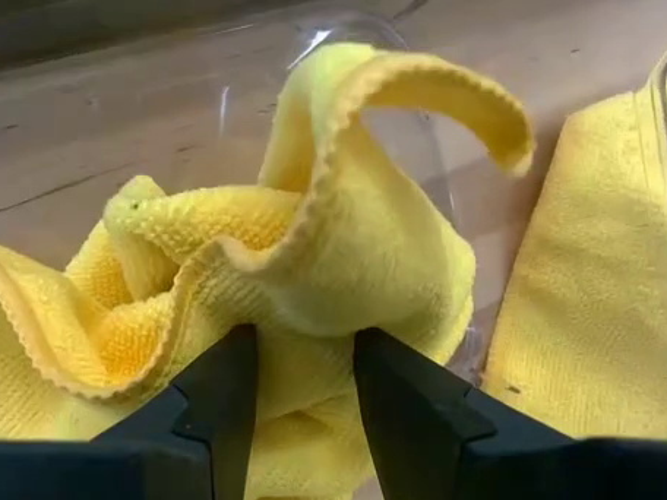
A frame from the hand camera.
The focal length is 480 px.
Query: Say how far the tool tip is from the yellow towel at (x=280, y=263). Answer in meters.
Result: 0.031 m in a straight line.
